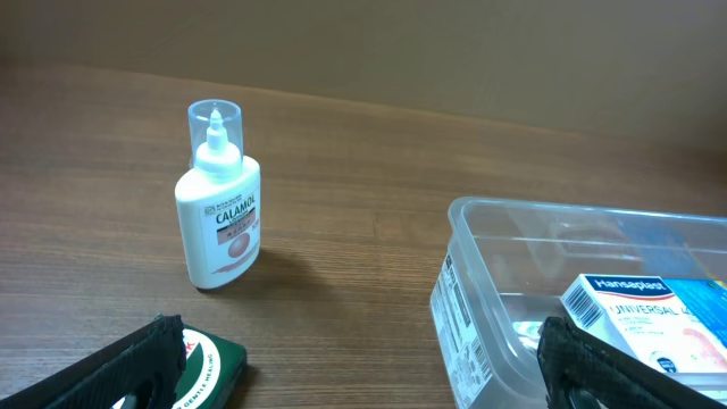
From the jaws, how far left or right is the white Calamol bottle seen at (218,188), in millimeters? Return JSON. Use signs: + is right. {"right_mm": -90}
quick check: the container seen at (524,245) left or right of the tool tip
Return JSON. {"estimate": "right"}
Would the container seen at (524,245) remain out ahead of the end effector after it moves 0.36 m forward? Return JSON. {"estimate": false}
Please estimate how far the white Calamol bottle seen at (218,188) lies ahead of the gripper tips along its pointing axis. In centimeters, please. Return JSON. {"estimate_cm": 14.0}
